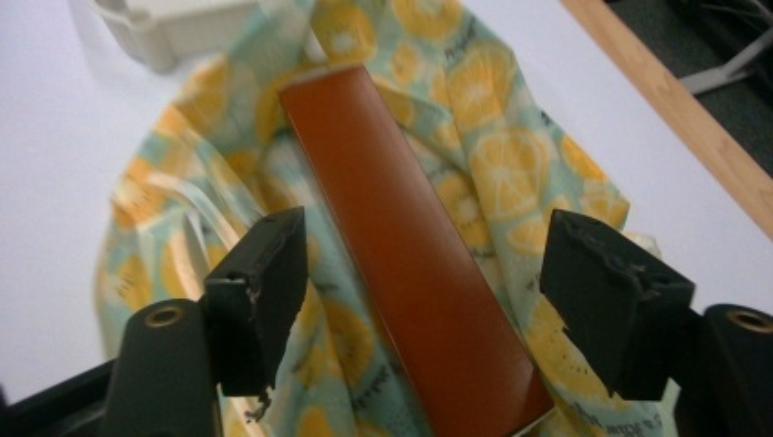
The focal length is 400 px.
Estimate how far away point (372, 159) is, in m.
0.19
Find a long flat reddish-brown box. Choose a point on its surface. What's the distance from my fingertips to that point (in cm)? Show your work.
Where the fingertips would meet: pixel (417, 241), depth ≈ 11.2 cm
Long flat reddish-brown box: pixel (411, 254), depth ≈ 17.2 cm
Ahead = object depth − fingertip depth = 17.2 − 11.2 = 6.0 cm
Right of the fingertips ≈ 0.2 cm
Down from the fingertips ≈ 0.9 cm
Distance = √(ahead² + right² + down²) = √(6.0² + 0.2² + 0.9²) = 6.1 cm
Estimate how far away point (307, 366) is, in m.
0.16
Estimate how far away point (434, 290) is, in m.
0.17
